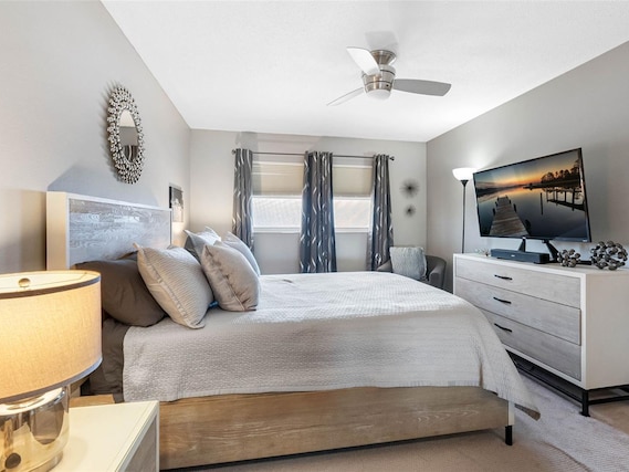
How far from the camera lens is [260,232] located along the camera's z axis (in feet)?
14.9

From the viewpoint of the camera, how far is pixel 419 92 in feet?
8.05

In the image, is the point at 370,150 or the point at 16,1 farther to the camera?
the point at 370,150

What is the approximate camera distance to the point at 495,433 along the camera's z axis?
182cm

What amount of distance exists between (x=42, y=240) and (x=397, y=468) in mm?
1971

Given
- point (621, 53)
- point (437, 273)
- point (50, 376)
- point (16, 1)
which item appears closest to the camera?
point (50, 376)

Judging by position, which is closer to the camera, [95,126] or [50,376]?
[50,376]

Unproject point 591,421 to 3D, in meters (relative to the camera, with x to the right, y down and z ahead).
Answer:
(1.77, 1.18, 1.95)

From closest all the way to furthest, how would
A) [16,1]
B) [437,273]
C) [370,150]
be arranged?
[16,1], [437,273], [370,150]

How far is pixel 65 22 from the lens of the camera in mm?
1578

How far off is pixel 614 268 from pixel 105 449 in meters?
2.89

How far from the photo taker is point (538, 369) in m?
2.62

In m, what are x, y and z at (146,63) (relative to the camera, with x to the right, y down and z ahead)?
(-1.33, -1.37, 2.59)

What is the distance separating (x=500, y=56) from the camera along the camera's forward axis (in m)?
2.39

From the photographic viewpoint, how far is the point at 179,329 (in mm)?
1543

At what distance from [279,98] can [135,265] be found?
7.57 ft

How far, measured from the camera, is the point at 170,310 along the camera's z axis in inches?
62.2

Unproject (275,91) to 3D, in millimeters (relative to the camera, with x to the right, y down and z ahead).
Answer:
(-367, -1392, 3086)

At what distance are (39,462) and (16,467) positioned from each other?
0.15 ft

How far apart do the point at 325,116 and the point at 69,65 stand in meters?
2.62

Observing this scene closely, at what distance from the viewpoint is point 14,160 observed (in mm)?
1256

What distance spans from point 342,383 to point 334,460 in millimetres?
446

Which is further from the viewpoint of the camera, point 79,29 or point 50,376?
point 79,29
